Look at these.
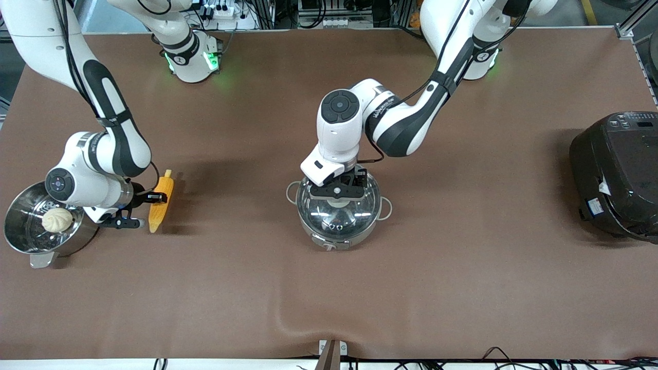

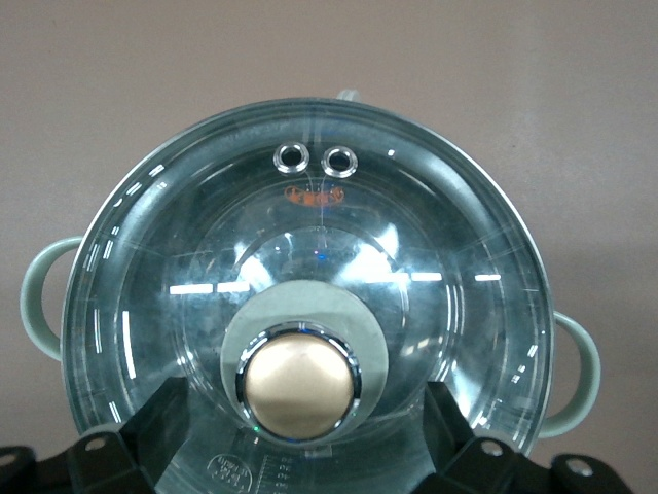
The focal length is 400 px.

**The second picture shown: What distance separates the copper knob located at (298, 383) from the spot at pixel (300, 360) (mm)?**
8 mm

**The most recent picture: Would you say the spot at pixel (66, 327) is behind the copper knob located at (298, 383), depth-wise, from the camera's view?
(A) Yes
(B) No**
(A)

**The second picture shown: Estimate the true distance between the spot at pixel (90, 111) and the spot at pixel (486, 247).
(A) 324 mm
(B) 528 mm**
(A)

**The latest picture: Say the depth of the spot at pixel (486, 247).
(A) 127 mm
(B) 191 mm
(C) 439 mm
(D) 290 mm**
(B)

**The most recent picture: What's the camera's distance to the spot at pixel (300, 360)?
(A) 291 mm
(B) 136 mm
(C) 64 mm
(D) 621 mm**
(B)

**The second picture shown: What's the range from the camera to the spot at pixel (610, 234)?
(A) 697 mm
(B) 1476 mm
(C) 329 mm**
(C)

